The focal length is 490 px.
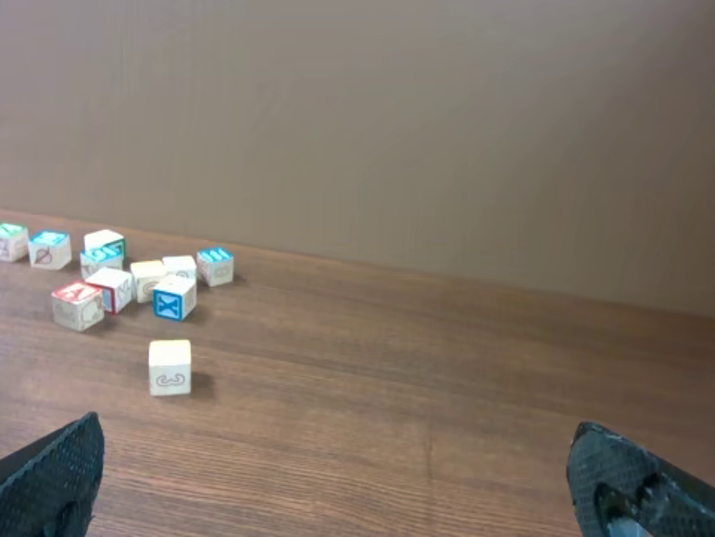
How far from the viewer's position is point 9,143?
0.589m

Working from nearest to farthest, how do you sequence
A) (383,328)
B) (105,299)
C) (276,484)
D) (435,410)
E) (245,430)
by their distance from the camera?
(276,484) < (245,430) < (435,410) < (105,299) < (383,328)

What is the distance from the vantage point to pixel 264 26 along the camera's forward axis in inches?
20.84

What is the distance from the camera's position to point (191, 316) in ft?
1.522

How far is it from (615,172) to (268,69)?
1.405 ft

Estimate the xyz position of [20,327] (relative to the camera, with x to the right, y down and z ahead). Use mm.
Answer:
(-293, 51, 404)

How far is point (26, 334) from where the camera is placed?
0.397m

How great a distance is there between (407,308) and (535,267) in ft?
0.674

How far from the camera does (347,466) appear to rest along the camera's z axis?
331mm

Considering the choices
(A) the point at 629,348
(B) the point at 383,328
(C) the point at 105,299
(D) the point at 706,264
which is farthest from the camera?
(D) the point at 706,264

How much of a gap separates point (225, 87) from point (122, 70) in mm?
122

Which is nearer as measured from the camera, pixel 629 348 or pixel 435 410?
pixel 435 410

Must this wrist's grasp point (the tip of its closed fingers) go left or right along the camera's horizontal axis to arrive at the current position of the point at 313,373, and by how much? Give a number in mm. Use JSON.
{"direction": "left", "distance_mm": 34}

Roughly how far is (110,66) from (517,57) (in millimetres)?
465

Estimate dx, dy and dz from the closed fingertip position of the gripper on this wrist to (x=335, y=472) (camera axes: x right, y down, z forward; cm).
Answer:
(-1.0, 10.3, 23.1)

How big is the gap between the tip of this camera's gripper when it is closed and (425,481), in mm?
265

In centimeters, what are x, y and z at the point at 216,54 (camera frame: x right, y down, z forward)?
(-16.1, -24.4, 54.2)

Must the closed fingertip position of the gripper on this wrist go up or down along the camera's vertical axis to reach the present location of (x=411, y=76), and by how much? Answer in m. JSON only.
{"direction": "up", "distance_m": 0.251}

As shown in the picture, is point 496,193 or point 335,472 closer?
point 335,472

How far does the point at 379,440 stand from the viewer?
14.10 inches

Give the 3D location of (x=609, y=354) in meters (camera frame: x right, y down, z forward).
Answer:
(0.273, 0.093, 0.533)

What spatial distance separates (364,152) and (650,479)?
0.542m

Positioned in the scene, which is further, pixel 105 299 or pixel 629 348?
pixel 629 348

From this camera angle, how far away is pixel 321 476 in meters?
0.319

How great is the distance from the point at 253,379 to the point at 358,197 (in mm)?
292

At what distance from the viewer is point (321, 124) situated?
0.573m

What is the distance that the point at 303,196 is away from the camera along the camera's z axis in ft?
2.005
